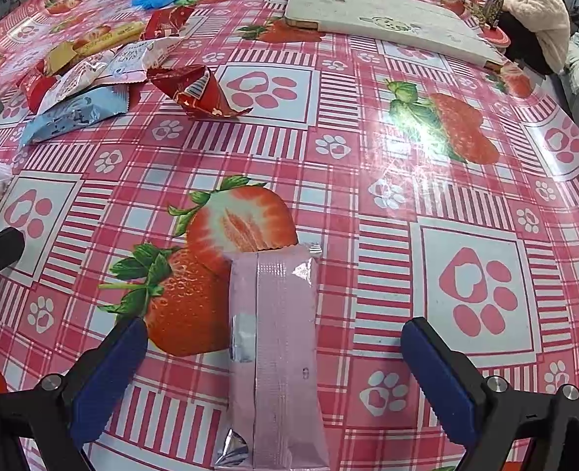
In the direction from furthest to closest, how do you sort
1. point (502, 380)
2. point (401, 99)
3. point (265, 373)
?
point (401, 99), point (265, 373), point (502, 380)

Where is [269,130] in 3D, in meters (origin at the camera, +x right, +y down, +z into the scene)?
(-0.011, -0.060, 0.165)

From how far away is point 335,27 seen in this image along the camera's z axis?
23.9 centimetres

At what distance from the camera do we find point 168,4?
298 mm

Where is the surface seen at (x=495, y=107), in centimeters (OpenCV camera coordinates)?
(18.2, -11.0, 20.3)

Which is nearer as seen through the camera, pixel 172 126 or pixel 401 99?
pixel 172 126

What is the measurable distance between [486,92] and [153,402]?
1.075ft

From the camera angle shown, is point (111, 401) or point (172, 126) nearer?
point (111, 401)

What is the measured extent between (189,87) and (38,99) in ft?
0.583

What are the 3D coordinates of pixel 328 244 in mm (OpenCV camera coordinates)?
(17, 4, 132)

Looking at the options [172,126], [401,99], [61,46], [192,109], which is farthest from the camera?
[61,46]

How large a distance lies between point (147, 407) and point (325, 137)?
160 millimetres

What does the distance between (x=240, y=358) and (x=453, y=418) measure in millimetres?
69

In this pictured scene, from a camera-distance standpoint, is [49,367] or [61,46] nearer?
[49,367]

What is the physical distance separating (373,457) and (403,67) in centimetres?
27.0

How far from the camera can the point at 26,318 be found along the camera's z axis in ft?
0.337

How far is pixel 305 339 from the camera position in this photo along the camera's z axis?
0.097m

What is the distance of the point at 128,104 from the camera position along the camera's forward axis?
0.174 m

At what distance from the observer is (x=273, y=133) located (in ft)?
0.540

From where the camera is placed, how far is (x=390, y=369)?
0.106 metres

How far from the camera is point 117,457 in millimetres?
80

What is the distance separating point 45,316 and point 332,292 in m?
0.134

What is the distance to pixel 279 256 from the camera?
0.374 feet
